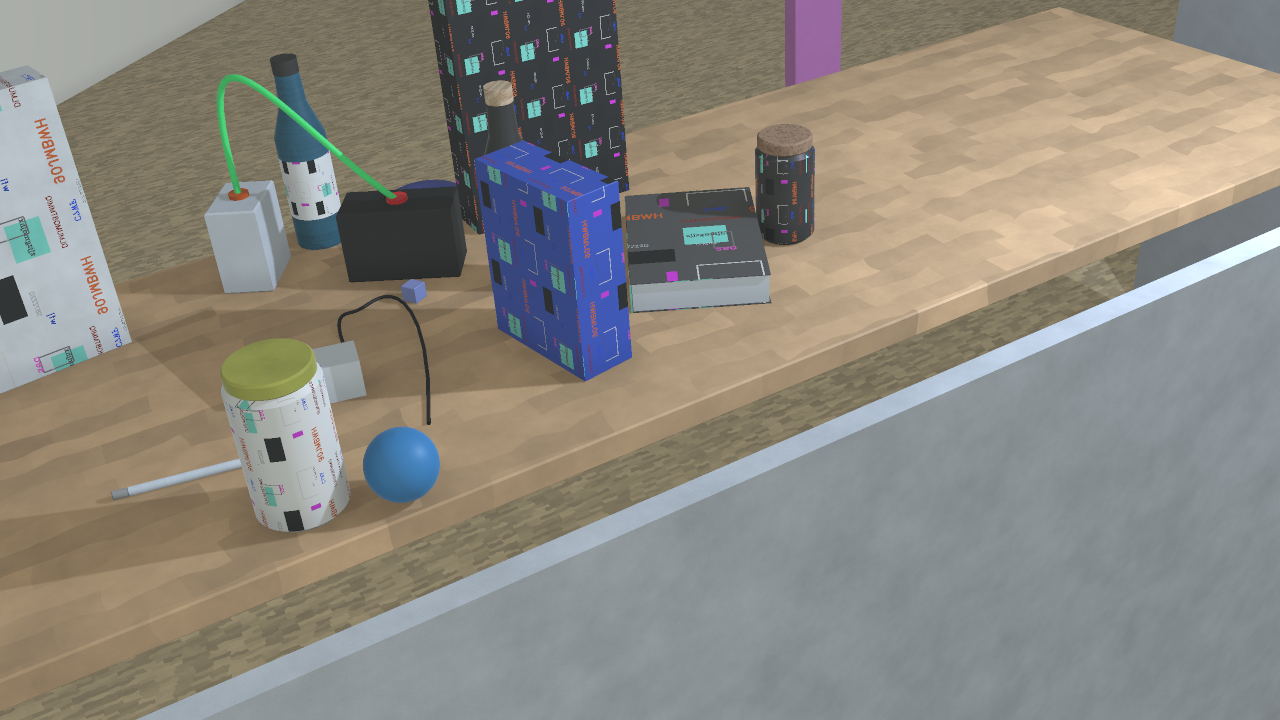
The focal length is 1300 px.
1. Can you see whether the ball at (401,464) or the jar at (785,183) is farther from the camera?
the jar
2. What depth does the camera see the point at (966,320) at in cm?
approx. 264 cm
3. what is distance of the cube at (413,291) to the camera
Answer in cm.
approx. 144 cm
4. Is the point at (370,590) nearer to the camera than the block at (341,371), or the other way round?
the block at (341,371)
